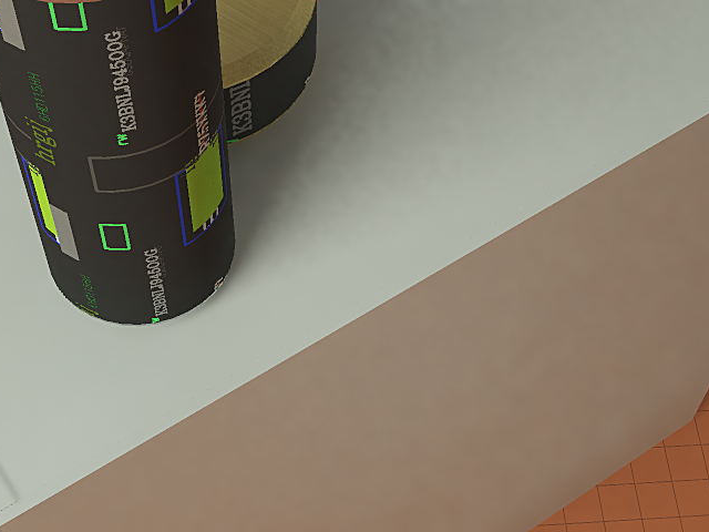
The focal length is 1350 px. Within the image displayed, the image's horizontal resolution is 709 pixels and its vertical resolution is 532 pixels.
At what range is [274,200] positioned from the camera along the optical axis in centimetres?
40.0

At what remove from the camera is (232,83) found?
15.11 inches

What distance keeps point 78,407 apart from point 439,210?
0.119m

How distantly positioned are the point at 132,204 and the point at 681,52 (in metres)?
0.203

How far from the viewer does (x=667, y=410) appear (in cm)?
67.4

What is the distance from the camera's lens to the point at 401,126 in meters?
0.417

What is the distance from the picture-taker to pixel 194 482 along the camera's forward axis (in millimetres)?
394

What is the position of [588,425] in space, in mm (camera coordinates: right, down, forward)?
(105, 71, 606)

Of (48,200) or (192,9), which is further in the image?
(48,200)

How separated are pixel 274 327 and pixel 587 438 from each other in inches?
11.20

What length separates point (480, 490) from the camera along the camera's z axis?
22.79 inches

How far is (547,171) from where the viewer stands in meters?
0.409

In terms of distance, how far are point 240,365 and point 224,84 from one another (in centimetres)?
8.0

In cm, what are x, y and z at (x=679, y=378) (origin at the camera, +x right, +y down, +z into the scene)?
(15.4, 5.3, 64.2)

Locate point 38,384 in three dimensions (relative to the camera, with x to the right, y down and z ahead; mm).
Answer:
(-85, 32, 365)

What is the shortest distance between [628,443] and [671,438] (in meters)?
0.050

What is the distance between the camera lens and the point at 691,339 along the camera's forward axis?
0.605 metres

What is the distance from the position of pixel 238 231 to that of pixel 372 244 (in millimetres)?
39

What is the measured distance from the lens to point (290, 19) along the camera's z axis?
39.3cm
